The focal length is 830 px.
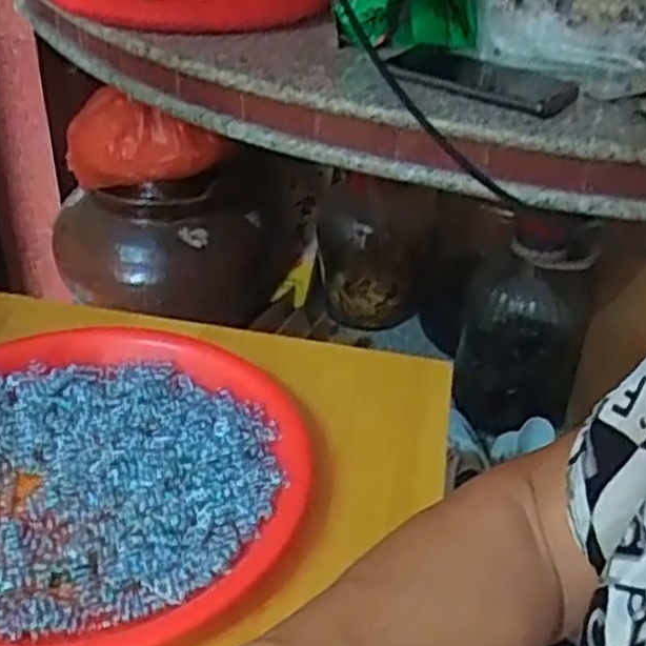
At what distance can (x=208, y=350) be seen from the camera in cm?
52.0

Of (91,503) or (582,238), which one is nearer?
(91,503)

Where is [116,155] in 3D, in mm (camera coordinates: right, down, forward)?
(-258, -210, 1041)

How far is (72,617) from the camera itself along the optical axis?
37.4 cm

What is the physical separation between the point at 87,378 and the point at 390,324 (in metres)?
0.929

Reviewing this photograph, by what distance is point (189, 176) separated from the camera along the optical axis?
1093 millimetres

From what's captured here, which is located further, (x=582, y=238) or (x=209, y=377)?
(x=582, y=238)

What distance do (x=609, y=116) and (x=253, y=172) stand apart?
1.822ft

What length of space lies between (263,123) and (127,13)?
7.52 inches

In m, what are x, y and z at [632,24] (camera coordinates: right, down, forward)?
(0.285, -0.275, 0.752)

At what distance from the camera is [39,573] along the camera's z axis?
392 millimetres

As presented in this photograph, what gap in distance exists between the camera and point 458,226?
1.299 meters

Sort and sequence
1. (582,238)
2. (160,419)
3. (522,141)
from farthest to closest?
(582,238)
(522,141)
(160,419)

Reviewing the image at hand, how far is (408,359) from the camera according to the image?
1.824 ft

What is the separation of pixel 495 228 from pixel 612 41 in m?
0.528

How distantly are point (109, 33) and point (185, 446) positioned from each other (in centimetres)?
55.8

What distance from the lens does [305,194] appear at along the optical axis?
57.14 inches

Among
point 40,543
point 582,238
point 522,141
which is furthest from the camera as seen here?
point 582,238

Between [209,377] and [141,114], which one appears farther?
[141,114]

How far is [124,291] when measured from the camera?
111.2 cm

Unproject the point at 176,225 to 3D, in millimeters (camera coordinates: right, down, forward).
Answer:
(-194, -129, 1104)

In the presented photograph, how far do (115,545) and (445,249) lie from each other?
99.1cm

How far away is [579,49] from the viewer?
76.6cm
